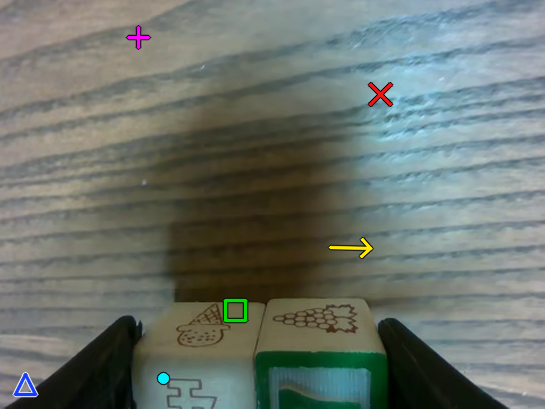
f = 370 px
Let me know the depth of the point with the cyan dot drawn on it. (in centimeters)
8.6

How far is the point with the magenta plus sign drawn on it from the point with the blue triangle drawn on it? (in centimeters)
12.5

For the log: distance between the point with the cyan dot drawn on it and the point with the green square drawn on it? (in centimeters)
2.9

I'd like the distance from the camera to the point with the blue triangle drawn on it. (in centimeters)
12.9

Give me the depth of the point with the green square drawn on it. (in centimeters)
11.0

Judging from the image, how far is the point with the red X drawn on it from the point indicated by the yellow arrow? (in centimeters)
4.4

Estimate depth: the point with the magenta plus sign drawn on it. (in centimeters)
10.7

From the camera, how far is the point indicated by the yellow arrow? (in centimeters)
10.9

